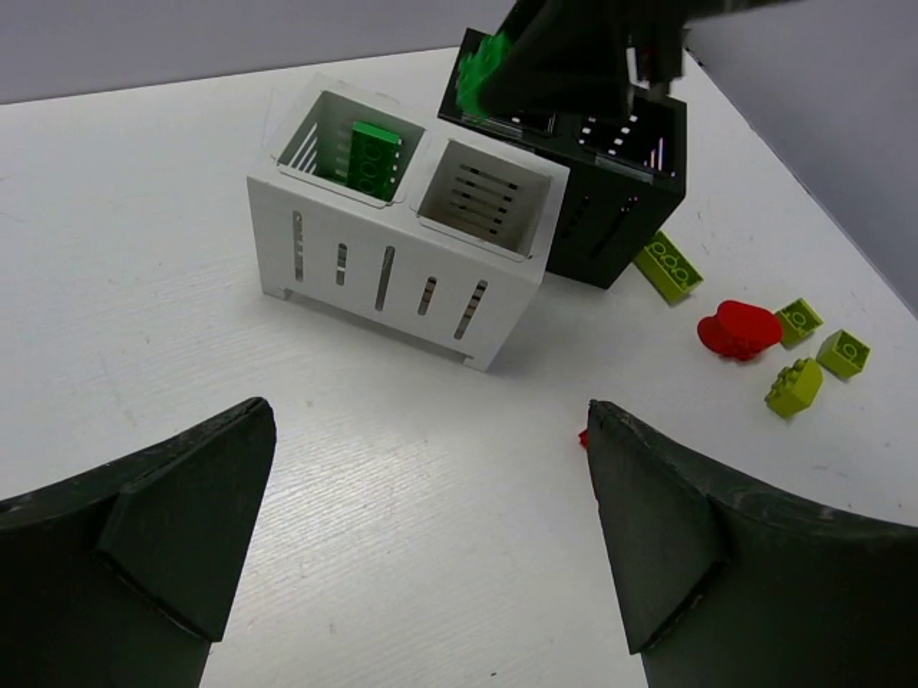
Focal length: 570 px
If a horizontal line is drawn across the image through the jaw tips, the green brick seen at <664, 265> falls above it.
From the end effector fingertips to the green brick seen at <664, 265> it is 0.43 metres.
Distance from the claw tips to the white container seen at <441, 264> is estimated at 0.22 metres.
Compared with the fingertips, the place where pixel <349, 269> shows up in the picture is higher.
